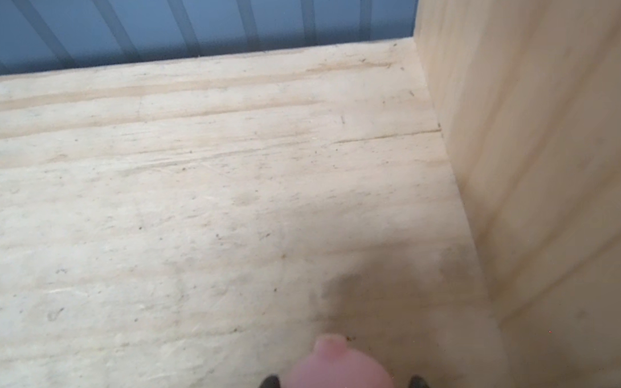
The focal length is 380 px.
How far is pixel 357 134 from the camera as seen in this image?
0.152m

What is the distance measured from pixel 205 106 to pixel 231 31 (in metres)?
0.230

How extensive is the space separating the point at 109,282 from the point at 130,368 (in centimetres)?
2.8

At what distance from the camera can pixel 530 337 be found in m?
0.094

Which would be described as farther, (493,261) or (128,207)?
(128,207)

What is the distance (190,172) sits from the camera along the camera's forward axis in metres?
0.151

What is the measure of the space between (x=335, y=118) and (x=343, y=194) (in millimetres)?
34

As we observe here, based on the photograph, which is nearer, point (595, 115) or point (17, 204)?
point (595, 115)

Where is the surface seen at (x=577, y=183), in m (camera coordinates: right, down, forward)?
(0.051, -0.002, 0.069)

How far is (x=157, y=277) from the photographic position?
0.133 metres

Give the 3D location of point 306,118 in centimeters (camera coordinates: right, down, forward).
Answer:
(-0.1, -2.9, 15.8)

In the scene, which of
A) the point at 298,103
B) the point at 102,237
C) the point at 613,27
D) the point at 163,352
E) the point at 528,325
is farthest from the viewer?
the point at 298,103

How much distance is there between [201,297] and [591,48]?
11.9 cm

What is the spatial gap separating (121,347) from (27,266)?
0.046 m

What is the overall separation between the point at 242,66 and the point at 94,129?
0.065 meters

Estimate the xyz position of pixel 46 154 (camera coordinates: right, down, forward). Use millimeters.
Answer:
(-103, -15, 161)

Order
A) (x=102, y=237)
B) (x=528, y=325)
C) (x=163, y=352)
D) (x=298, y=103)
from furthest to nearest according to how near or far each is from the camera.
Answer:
(x=298, y=103)
(x=102, y=237)
(x=163, y=352)
(x=528, y=325)

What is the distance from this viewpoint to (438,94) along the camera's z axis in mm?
148

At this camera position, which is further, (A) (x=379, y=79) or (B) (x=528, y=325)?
(A) (x=379, y=79)

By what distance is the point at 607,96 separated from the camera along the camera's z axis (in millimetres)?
59

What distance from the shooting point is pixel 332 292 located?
12.4cm

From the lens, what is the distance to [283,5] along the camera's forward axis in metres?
0.350

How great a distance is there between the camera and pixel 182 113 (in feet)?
0.541
